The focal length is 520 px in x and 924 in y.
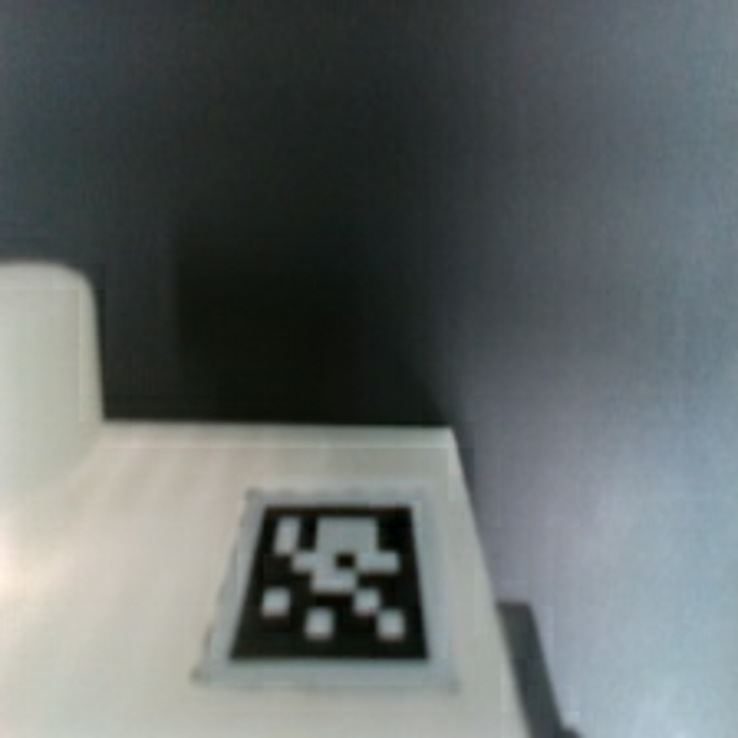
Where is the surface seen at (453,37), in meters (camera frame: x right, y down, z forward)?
(0.011, -0.027, 0.076)

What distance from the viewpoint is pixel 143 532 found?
0.209 feet

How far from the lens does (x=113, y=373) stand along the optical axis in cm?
8.3

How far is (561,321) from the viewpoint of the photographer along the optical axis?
3.28 inches

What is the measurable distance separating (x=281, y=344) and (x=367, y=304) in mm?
14

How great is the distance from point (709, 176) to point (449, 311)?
41 millimetres

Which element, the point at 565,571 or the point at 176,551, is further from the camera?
the point at 565,571

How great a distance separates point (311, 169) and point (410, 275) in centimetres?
1.8

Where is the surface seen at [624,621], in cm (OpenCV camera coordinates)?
(4.4, 2.6, 9.2)

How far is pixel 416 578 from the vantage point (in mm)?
60

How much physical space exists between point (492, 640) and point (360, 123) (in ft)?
0.150

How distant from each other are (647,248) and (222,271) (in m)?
0.066

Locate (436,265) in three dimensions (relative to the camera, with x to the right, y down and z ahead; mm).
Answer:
(10, -9, 81)

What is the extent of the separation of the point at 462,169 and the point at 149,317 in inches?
1.98

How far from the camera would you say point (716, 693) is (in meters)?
0.095

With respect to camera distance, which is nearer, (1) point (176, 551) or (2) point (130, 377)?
(1) point (176, 551)

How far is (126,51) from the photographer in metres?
0.075

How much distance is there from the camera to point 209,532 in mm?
65

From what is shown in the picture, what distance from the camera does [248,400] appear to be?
84mm

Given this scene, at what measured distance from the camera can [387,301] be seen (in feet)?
0.270
